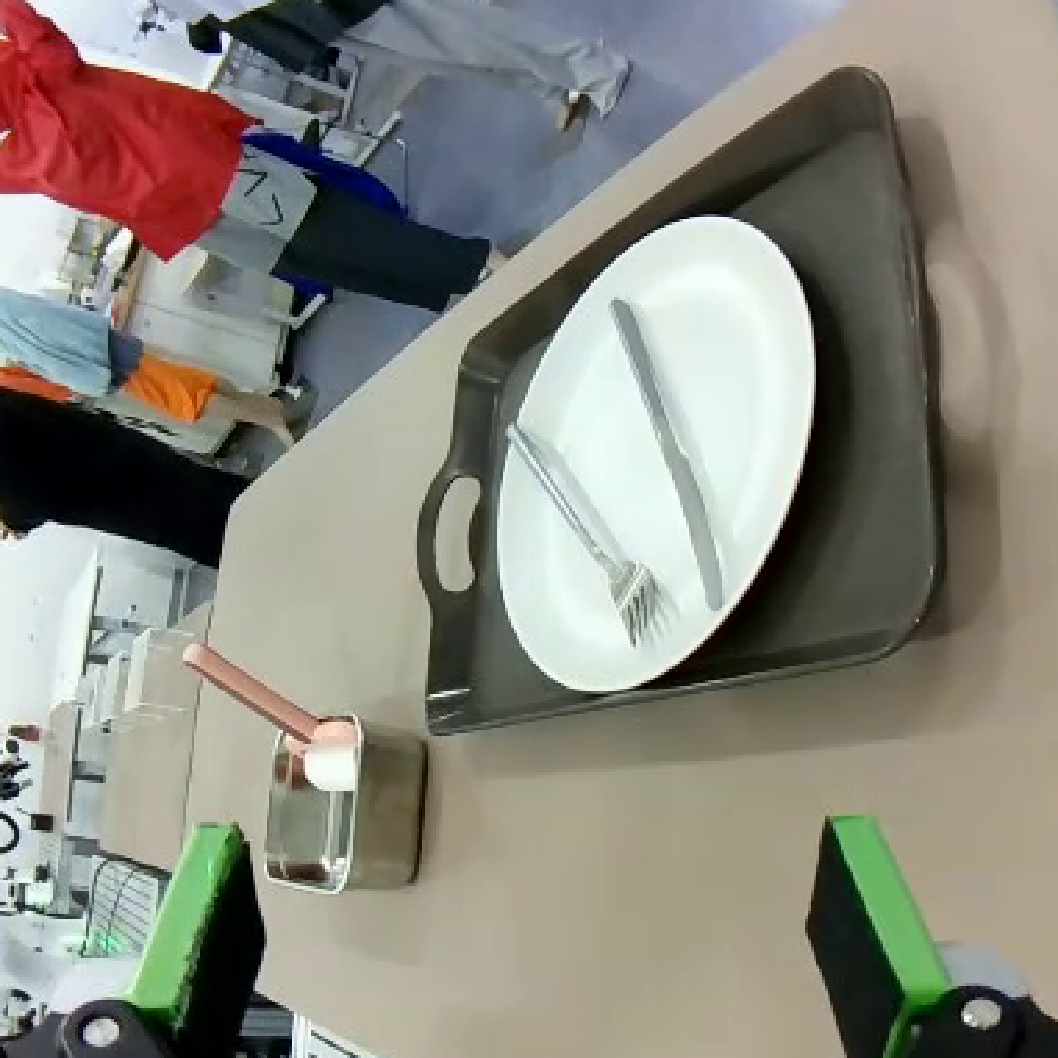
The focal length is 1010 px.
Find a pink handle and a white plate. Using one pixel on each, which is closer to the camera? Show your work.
Pink handle: pixel (292, 720), depth ≈ 70.6 cm
White plate: pixel (717, 304), depth ≈ 50.1 cm
Depths: 50.1 < 70.6
Closer to the camera: white plate
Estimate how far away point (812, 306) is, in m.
0.459
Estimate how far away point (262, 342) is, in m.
4.628
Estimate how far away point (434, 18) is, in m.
2.078
